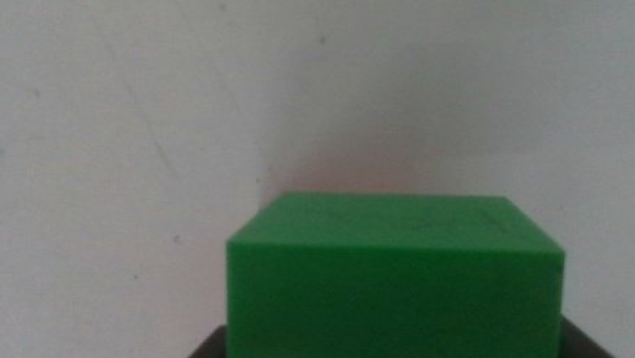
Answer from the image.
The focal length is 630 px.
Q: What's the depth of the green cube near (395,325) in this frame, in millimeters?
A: Around 100 mm
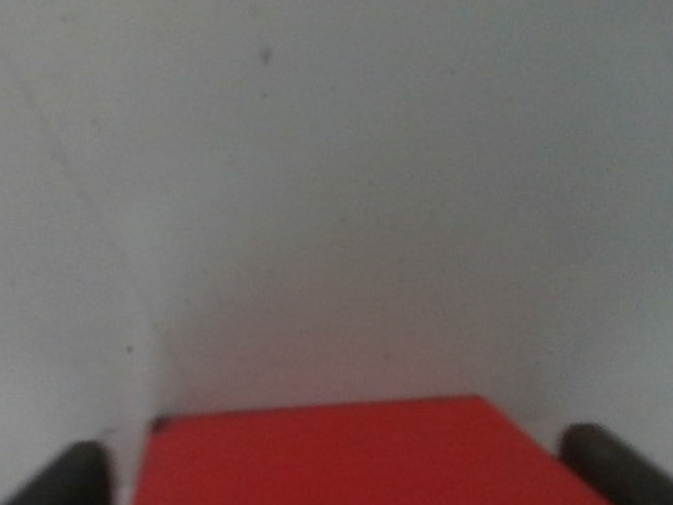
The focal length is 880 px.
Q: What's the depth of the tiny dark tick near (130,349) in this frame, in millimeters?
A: Around 130 mm
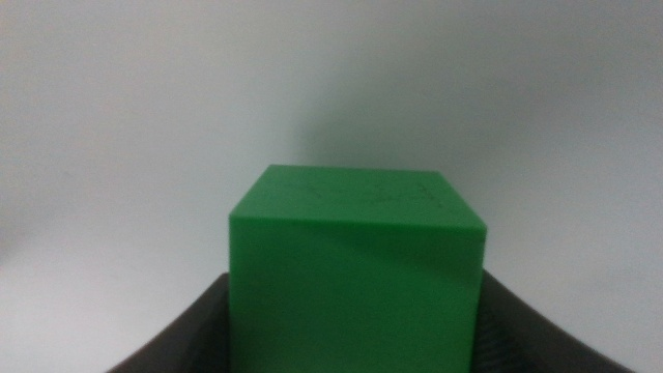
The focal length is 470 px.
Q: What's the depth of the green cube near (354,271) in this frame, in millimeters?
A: Around 97 mm
